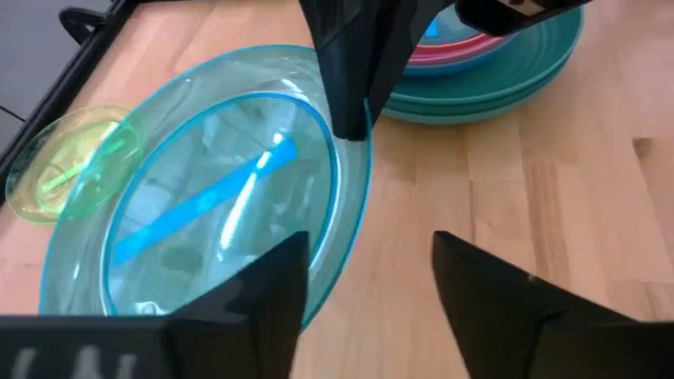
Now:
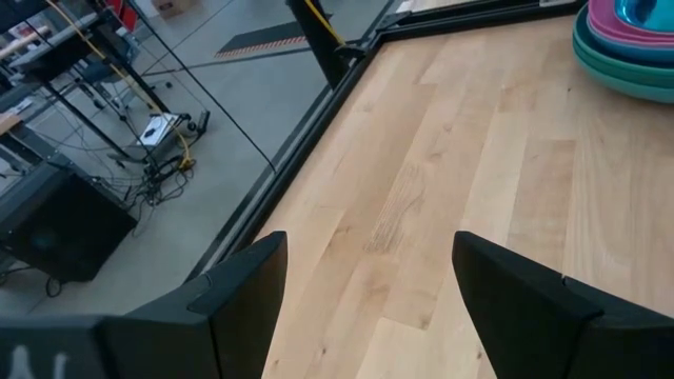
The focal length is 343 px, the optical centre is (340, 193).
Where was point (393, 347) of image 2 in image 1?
out of view
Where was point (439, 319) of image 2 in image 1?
out of view
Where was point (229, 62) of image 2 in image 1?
out of view
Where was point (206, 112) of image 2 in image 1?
out of view
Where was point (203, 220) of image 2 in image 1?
out of view
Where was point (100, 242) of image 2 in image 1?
out of view
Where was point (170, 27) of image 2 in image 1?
out of view
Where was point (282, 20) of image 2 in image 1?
out of view
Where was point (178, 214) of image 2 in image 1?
out of view
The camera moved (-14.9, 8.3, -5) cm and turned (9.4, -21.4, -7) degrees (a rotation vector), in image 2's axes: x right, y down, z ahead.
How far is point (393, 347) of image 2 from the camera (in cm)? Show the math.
In image 1: out of view, so can't triangulate
Depth by eye ≈ 30.2 cm
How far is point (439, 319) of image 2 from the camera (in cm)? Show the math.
In image 1: out of view, so can't triangulate
Depth by eye ≈ 30.2 cm
